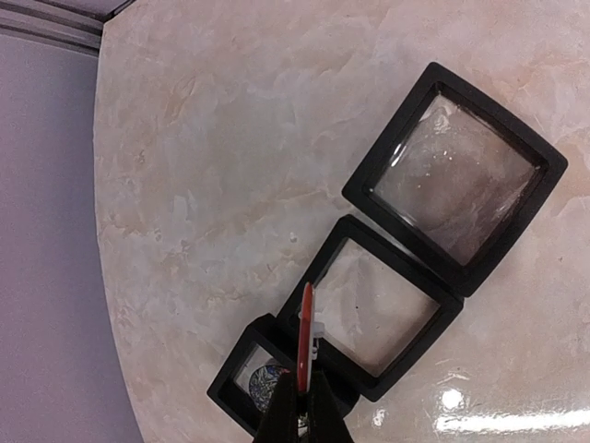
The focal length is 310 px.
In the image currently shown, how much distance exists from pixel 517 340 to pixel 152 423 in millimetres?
307

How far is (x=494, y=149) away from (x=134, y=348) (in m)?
0.295

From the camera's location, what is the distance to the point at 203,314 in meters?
0.199

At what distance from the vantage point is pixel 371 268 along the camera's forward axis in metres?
0.148

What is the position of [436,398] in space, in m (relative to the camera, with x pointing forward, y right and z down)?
(0.136, 0.073, 0.092)

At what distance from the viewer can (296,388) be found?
8.3 cm

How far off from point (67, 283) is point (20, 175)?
11.4cm

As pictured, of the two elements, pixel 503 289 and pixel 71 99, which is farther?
pixel 71 99

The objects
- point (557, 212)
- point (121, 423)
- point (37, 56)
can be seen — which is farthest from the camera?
point (121, 423)

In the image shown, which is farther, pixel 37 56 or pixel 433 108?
pixel 37 56

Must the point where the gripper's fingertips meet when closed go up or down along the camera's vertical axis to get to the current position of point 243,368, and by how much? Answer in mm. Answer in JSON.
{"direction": "down", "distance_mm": 37}

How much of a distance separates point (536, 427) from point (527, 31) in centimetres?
19.9

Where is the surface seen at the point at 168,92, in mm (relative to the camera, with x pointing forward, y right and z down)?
(203, -88, -88)

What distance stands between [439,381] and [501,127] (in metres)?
0.121

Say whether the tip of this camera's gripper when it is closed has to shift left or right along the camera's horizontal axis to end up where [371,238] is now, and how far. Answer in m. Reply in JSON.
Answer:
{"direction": "right", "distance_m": 0.034}

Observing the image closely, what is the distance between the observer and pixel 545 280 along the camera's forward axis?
11.2cm

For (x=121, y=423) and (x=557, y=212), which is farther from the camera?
(x=121, y=423)

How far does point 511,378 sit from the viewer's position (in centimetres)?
11.9

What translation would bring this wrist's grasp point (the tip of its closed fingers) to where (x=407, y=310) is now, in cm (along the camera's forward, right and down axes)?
(4.8, 5.3, -0.9)

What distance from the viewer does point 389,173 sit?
0.142 metres

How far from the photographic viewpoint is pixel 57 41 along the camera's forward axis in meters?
0.235

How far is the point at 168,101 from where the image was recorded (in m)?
0.203

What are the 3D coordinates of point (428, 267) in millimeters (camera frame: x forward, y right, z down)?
(135, 60, 22)

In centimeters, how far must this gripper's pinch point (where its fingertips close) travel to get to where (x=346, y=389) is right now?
6.8

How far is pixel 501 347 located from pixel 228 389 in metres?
0.154

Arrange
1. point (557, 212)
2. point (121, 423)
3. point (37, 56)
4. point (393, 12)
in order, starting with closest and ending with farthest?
1. point (557, 212)
2. point (393, 12)
3. point (37, 56)
4. point (121, 423)

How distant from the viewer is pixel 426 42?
0.422 ft
